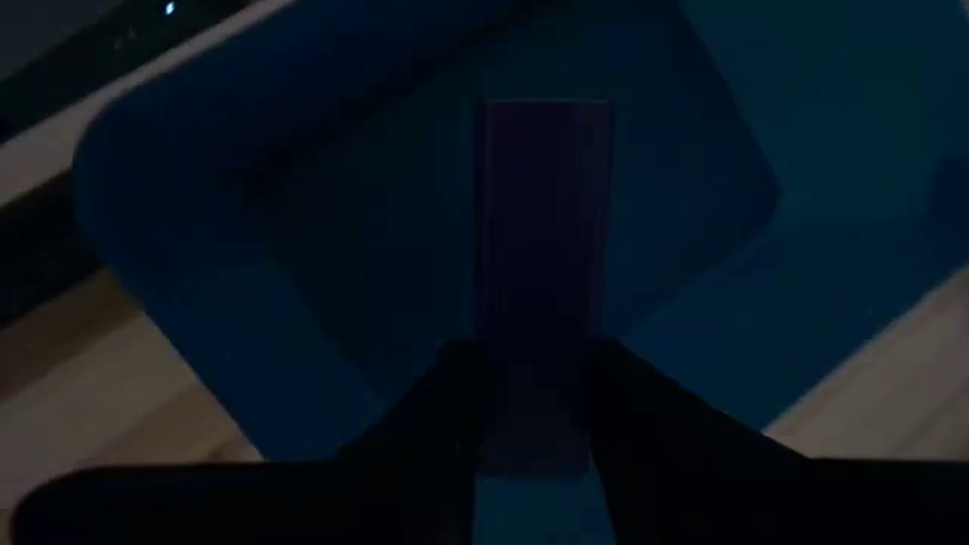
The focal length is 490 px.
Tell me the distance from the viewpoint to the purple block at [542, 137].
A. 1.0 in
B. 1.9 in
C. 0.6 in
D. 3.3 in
D. 3.3 in
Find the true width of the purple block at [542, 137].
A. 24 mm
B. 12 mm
A. 24 mm
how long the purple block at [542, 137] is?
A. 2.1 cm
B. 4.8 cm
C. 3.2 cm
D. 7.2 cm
D. 7.2 cm
